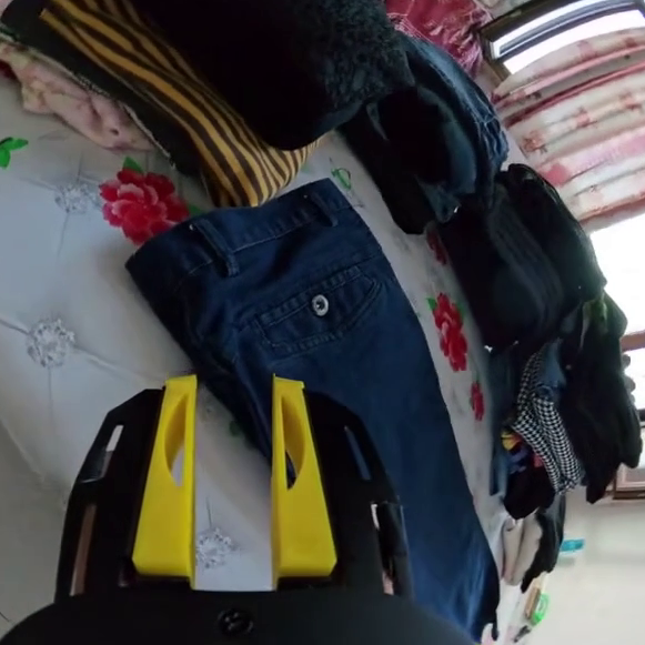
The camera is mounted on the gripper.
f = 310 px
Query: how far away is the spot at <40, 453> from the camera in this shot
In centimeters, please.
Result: Roughly 18.4 cm.
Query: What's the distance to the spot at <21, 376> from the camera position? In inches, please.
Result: The depth is 7.2 in.
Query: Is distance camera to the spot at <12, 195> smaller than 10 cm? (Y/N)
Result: N
